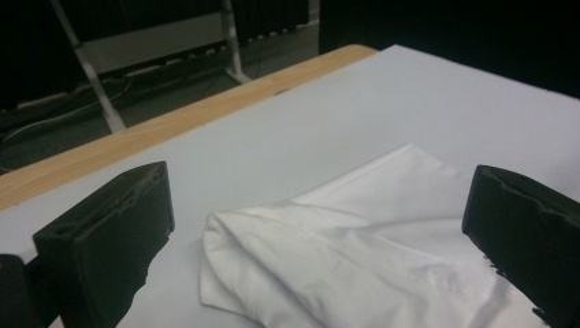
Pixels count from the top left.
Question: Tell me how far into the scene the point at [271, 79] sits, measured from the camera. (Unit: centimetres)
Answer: 50.9 centimetres.

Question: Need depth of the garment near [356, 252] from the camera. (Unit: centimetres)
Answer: 22.5 centimetres.

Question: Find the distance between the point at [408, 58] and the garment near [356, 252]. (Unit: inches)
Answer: 15.8 inches.

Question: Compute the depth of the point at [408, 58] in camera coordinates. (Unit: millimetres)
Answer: 502 millimetres.

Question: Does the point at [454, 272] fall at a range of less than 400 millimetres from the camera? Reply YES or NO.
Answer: YES.

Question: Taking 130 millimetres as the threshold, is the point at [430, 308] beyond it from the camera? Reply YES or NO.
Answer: YES.

